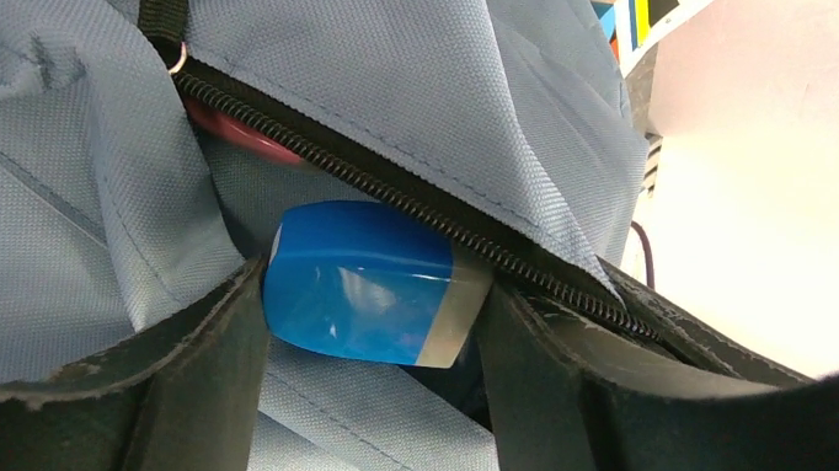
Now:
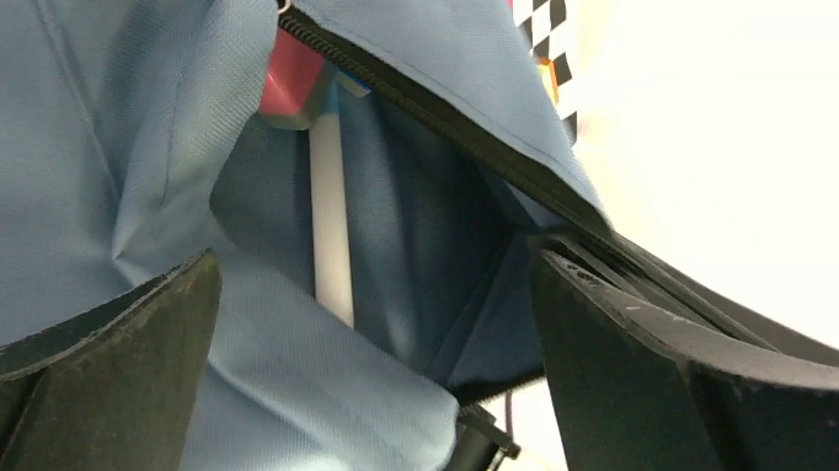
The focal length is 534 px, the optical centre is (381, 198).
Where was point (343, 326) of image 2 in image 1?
moved
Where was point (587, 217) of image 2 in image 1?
moved
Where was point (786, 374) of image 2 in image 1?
on the gripper
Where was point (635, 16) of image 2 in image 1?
out of view
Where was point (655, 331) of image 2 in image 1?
on the gripper
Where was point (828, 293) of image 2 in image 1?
out of view
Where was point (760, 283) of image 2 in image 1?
out of view
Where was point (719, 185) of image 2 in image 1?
out of view
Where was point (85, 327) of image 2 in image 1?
on the gripper
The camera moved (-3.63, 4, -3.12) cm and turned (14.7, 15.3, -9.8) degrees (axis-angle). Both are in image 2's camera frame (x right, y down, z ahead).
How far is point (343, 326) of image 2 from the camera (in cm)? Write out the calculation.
Same point in image 1: it moved, so can't triangulate
Depth ≈ 17.3 cm
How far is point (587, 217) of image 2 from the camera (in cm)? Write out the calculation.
Same point in image 1: it moved, so can't triangulate
Depth ≈ 13.4 cm
